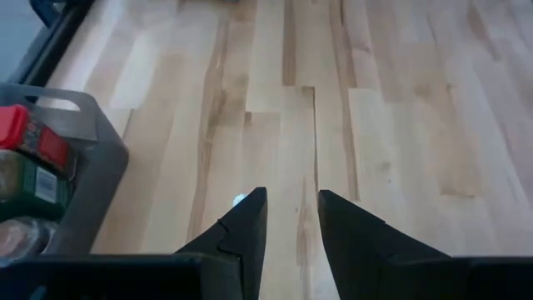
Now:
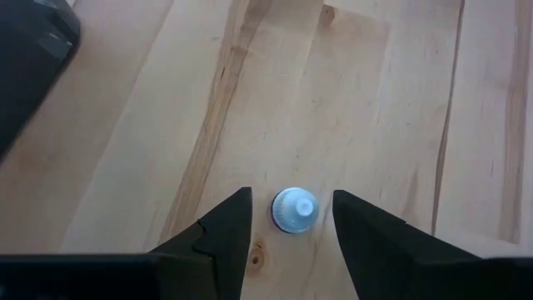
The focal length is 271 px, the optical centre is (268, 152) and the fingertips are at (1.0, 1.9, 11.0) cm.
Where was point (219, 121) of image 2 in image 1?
[205, 178]
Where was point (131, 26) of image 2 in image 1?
[152, 144]
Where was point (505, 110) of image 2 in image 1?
[343, 141]
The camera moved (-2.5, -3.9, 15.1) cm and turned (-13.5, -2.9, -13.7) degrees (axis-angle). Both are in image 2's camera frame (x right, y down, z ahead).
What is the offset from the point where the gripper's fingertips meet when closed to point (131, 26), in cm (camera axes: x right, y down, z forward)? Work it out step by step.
In image 1: (152, 144)
Lens distortion: small
With the camera's turn undone = (152, 144) rotated by (13.5, 2.9, 13.7) degrees = (176, 53)
Parallax in x = 176 - 131 = 45 px
Pixels from centre = 176 - 268 = -92 px
Depth = (focal length * move right - pixels from centre * move ahead) / parallax = (271 * (-2.5) - (-92) * 15.1) / 45 = (-677.5 - (-1389.2)) / 45 = 711.7 / 45 = 15.8 cm
Right of the camera ≈ -8.1 cm
Down from the camera ≈ -7.5 cm
Offset = (right, down, depth) - fingertips = (-8.1, -7.5, 15.8) - (1.0, 1.9, 11.0) = (-9.1, -9.4, 4.8) cm
Between the fingers? no
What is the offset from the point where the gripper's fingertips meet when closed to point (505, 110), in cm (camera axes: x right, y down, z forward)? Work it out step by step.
In image 1: (343, 141)
Lens distortion: small
With the camera's turn undone = (343, 141) rotated by (13.5, 2.9, 13.7) degrees = (369, 96)
Parallax in x = 369 - 505 = -136 px
Pixels from centre = 369 - 268 = 101 px
Depth = (focal length * move right - pixels from centre * move ahead) / parallax = (271 * (-2.5) - 101 * 15.1) / (-136) = (-677.5 - 1525.1) / (-136) = -2202.6 / (-136) = 16.2 cm
Right of the camera ≈ 14.4 cm
Down from the camera ≈ -2.6 cm
Offset = (right, down, depth) - fingertips = (14.4, -2.6, 16.2) - (1.0, 1.9, 11.0) = (13.4, -4.5, 5.2) cm
Between the fingers? no
